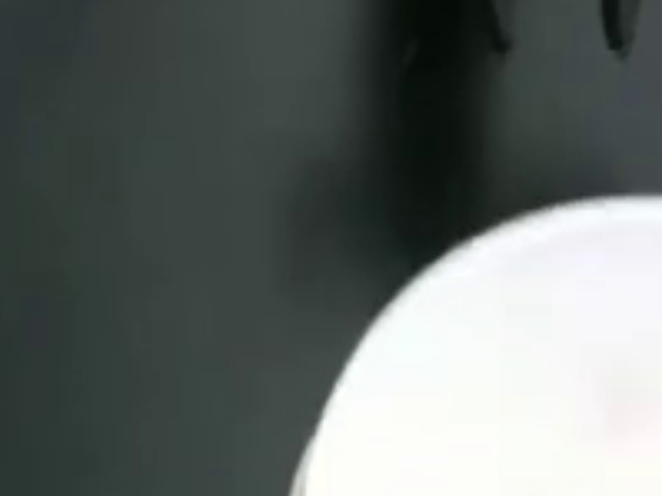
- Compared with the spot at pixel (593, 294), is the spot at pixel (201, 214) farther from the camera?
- yep
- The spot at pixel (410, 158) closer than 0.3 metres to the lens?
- nope
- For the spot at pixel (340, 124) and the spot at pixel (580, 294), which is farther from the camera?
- the spot at pixel (340, 124)
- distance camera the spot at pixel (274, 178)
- ~0.457 metres
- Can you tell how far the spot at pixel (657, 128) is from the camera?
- ~0.483 metres
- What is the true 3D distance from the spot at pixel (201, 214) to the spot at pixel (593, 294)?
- ~0.245 metres
